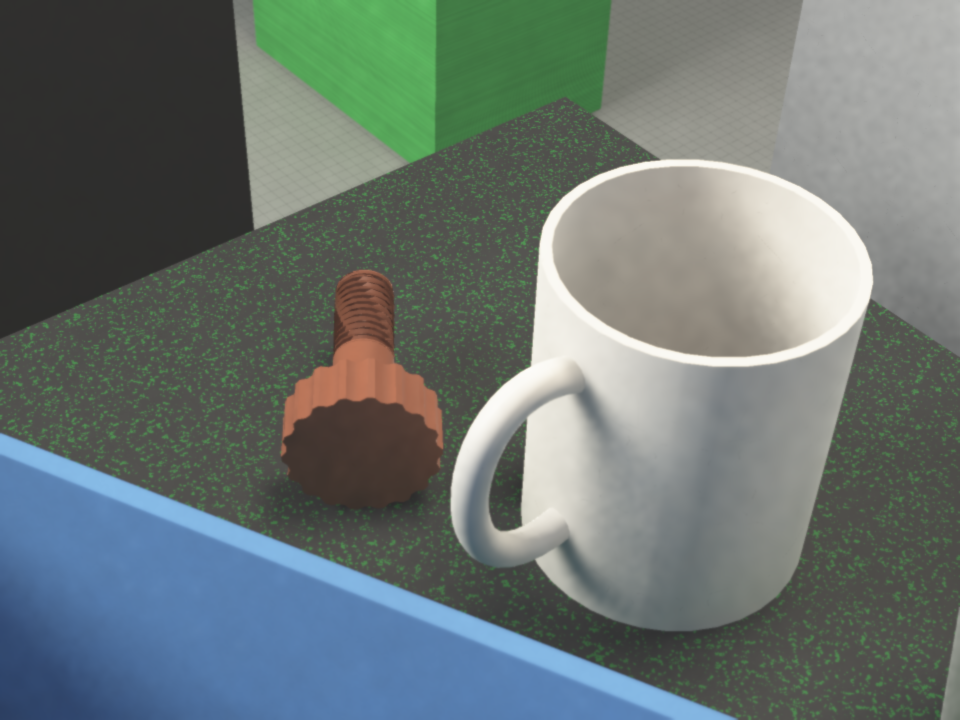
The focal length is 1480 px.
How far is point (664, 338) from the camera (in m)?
0.459
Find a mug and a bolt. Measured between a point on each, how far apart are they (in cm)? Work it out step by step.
Mug: pixel (663, 434), depth ~ 37.2 cm
Bolt: pixel (362, 410), depth ~ 42.5 cm
Gap across the image ~ 8.0 cm
Depth gap = 42.5 - 37.2 = 5.3 cm
Straight-line distance = sqrt(gap across the image**2 + depth gap**2) = sqrt(8.0**2 + 5.3**2) = 9.6 cm
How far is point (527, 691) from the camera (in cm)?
27.4
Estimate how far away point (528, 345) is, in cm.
51.2
